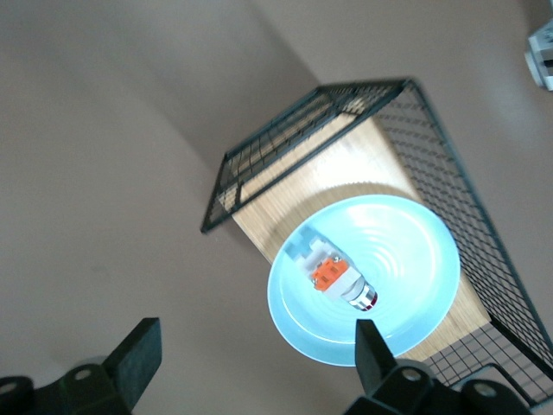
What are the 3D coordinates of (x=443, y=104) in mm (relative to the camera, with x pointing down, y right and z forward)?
(-142, 219, 443)

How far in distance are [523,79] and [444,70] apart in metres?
0.111

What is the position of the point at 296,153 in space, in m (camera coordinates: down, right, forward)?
(-0.051, 0.015, 0.295)

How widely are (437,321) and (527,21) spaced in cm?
38.9

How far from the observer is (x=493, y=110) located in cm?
45.1

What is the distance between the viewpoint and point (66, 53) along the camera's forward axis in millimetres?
389

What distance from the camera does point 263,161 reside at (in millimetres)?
296

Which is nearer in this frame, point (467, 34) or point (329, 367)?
point (467, 34)

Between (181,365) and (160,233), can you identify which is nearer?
(160,233)

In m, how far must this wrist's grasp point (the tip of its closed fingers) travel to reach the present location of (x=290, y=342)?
0.180

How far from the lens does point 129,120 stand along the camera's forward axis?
1.372ft

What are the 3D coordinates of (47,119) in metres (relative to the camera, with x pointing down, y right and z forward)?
(-0.113, -0.286, 0.410)

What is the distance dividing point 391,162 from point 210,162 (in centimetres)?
23.9

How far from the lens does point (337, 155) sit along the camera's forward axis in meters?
0.299

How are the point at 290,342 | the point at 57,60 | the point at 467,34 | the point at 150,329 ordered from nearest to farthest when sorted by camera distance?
the point at 150,329
the point at 290,342
the point at 57,60
the point at 467,34

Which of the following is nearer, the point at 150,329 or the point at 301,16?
the point at 150,329

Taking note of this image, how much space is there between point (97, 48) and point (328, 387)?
61.7 cm

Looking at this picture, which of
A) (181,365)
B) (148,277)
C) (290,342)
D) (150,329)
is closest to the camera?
(150,329)

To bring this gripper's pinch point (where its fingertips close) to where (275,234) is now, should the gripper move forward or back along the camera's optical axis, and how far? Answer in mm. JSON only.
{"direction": "forward", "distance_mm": 155}

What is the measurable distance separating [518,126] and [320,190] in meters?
0.345

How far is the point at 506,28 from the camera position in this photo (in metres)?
0.419

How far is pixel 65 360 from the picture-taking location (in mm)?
524

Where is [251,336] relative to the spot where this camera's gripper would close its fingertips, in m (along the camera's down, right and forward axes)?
(0.139, -0.034, 0.372)

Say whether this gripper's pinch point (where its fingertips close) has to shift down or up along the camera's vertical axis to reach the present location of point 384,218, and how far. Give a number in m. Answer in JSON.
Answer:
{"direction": "up", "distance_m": 0.056}

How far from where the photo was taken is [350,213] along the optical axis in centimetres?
31.0

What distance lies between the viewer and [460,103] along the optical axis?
1.457 ft

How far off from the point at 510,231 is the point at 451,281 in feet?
0.875
